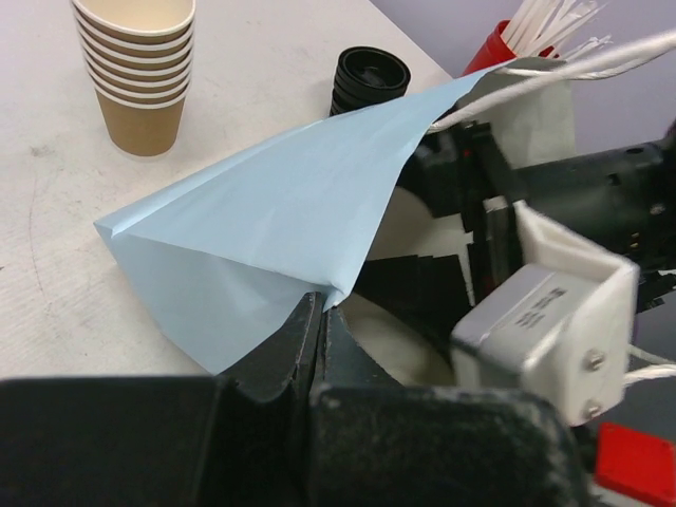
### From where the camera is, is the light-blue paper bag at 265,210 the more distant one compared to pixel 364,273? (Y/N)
N

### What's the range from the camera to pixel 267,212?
Around 19.1 cm

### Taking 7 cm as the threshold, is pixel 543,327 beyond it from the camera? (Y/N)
Y

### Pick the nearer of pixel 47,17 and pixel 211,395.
Pixel 211,395

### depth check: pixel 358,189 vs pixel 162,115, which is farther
Pixel 162,115

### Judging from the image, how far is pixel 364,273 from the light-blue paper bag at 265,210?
Around 9.6 cm

